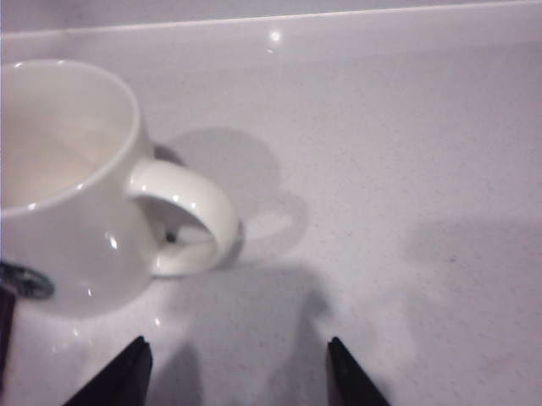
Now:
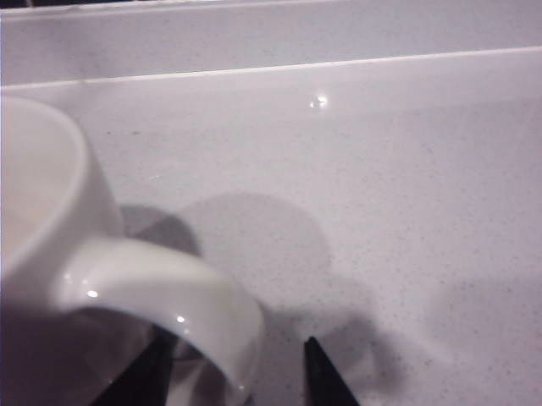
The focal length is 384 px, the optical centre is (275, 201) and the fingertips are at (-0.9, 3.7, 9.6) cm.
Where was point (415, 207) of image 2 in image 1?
[350, 139]
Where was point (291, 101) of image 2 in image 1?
[253, 51]
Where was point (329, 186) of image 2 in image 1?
[286, 123]
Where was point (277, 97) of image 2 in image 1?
[241, 47]
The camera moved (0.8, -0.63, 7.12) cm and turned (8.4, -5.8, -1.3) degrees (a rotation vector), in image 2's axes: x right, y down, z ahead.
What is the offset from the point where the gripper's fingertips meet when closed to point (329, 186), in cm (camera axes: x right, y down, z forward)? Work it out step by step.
Same point in image 1: (286, 123)
Lens distortion: small
Without the rotation = (286, 123) rotated by (-8.4, 5.8, 1.3) degrees = (326, 181)
Parallax in y = 181 − 186 = -5 px, too small to triangulate
Depth ≈ 21.9 cm
Right of the camera = (x − centre x) × depth / focal length = (329 − 275) × 21.9 / 384 = 3.1 cm
Down from the camera = (y − centre y) × depth / focal length = (186 − 201) × 21.9 / 384 = -0.9 cm
Offset = (right, down, depth) − fingertips = (3.1, -0.9, 21.9) − (-0.9, 3.7, 9.6) = (4.0, -4.6, 12.3) cm
Between the fingers? no
